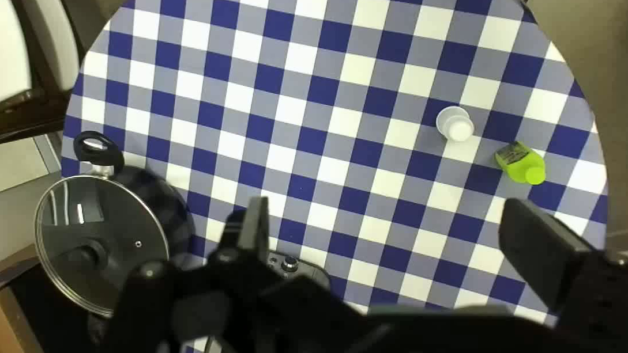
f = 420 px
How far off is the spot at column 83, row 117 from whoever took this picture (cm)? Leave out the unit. 74.8
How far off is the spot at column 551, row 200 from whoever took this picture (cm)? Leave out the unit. 62.7
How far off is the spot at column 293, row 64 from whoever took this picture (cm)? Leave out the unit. 64.5
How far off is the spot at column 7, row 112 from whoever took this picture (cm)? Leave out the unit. 100.2
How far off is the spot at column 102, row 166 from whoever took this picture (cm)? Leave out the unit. 66.5
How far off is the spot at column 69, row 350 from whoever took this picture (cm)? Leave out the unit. 100.7
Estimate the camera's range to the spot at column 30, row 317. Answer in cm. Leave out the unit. 94.8
